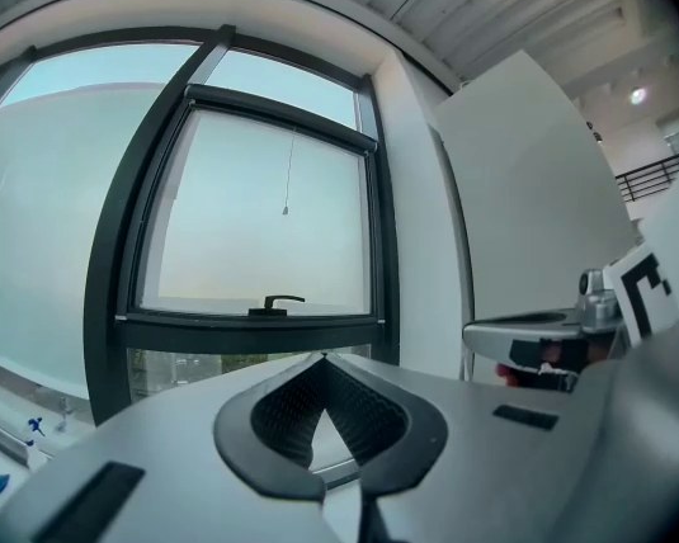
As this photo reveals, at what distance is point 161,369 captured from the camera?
396 millimetres

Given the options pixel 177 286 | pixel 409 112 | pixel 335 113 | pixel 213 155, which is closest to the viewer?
pixel 177 286

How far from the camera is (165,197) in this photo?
17.17 inches

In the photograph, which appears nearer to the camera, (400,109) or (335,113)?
(400,109)

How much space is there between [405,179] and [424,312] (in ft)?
1.723

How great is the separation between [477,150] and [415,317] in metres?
0.568

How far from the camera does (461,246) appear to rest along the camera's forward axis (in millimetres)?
529

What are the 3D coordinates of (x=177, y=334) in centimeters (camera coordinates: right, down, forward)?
(-41.1, 16.6, 38.1)

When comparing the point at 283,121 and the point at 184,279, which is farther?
the point at 283,121

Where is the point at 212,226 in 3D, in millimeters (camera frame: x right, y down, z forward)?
(-393, -140, 513)

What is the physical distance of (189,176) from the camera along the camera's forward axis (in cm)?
48.3

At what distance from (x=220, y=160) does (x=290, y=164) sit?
0.876 feet

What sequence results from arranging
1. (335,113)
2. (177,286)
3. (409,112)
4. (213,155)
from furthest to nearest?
(335,113) → (409,112) → (213,155) → (177,286)

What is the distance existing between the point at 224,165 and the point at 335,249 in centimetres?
51.7

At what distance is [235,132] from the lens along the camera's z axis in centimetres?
57.6

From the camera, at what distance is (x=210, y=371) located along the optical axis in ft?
1.529

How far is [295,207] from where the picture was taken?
0.671m

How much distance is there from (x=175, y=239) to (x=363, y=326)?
2.230 ft

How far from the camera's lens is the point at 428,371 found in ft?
1.849

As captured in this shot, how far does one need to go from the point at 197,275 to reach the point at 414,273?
70.9 cm

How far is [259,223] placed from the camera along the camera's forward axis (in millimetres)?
594

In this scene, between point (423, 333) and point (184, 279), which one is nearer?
point (184, 279)

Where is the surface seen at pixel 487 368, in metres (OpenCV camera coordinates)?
(0.378, 0.246, 0.397)
